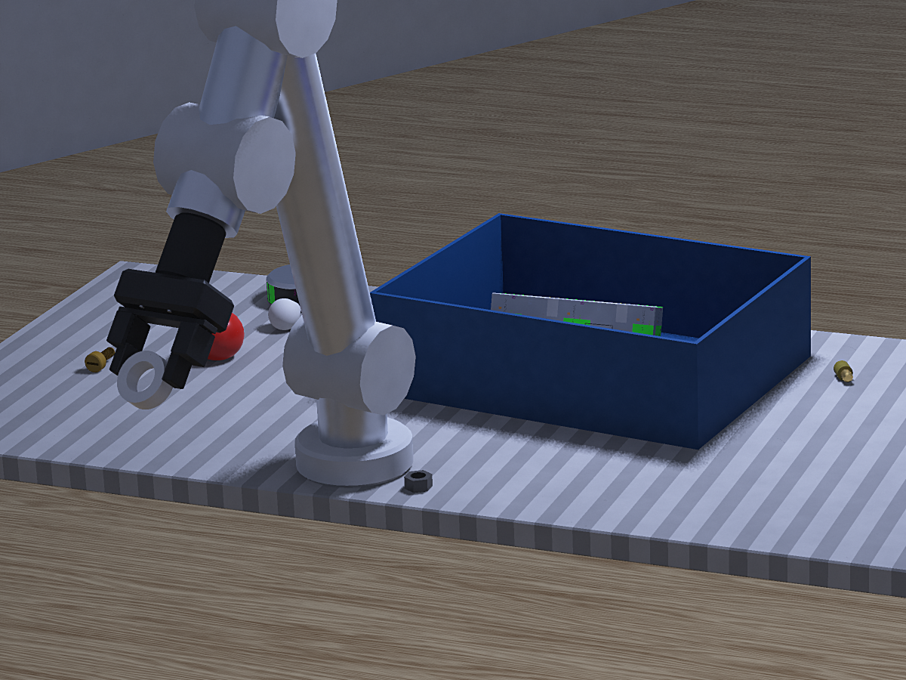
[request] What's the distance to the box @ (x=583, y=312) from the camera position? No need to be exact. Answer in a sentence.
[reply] The box @ (x=583, y=312) sits about 3.4 m away.
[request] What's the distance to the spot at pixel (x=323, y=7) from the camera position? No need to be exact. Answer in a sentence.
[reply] The spot at pixel (x=323, y=7) sits about 3.0 m away.
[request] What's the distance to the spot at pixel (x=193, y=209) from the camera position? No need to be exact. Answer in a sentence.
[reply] The spot at pixel (x=193, y=209) sits about 3.0 m away.
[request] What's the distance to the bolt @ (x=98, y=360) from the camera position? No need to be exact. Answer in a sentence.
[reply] The bolt @ (x=98, y=360) sits about 3.6 m away.
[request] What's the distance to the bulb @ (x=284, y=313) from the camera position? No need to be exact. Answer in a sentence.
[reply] The bulb @ (x=284, y=313) sits about 3.7 m away.
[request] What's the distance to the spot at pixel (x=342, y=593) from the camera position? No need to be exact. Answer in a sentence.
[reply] The spot at pixel (x=342, y=593) sits about 4.7 m away.
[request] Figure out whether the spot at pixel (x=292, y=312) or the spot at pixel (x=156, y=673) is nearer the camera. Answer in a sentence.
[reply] That would be the spot at pixel (x=292, y=312).
